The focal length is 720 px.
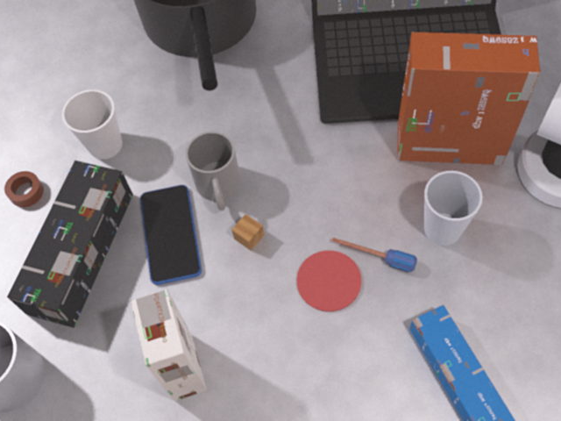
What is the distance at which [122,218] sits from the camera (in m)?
1.03

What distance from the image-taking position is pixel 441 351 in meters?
0.88

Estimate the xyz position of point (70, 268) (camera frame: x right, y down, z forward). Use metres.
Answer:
(-0.271, 0.075, 0.927)

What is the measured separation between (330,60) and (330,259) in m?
0.34

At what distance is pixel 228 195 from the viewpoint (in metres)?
1.03

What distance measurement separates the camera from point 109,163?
1080 millimetres

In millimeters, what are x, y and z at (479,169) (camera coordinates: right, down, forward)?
(289, -59, 1037)

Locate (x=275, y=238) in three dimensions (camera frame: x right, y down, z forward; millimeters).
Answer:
(-7, 39, 1005)

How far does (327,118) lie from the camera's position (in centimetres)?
108.1

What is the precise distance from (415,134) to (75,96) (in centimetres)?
48.7

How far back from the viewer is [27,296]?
0.91 meters

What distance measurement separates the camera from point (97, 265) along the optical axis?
0.99 meters

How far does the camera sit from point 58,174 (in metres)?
1.08

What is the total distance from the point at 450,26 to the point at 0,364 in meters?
0.84

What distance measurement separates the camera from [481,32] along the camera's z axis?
1.14 metres

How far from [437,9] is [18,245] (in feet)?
2.45

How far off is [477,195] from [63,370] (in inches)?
22.92

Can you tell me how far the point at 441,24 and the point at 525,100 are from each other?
30.4 cm
